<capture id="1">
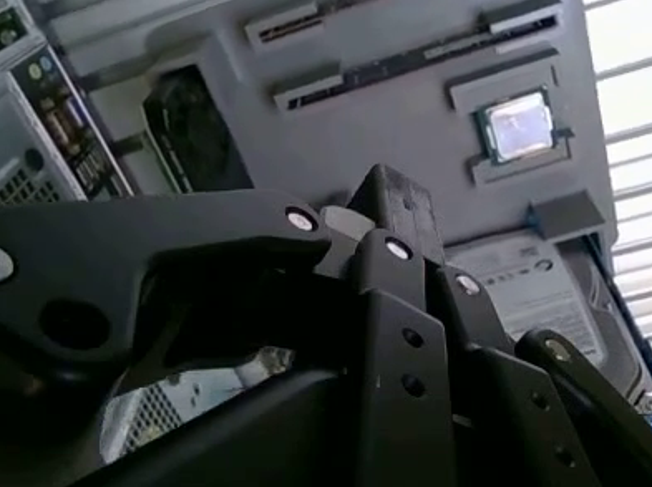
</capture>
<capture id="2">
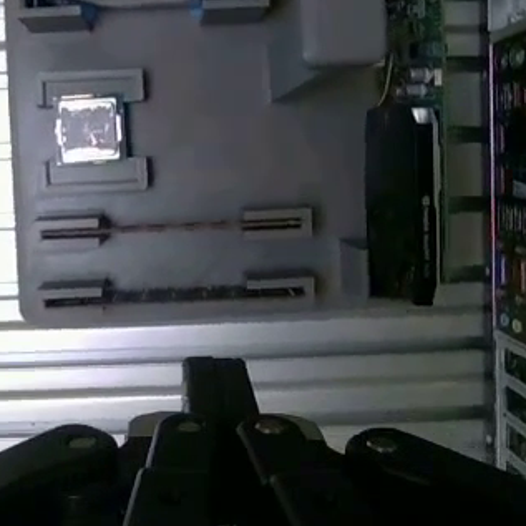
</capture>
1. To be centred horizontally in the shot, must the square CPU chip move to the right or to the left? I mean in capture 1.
Left
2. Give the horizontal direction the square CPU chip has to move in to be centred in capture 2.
Right
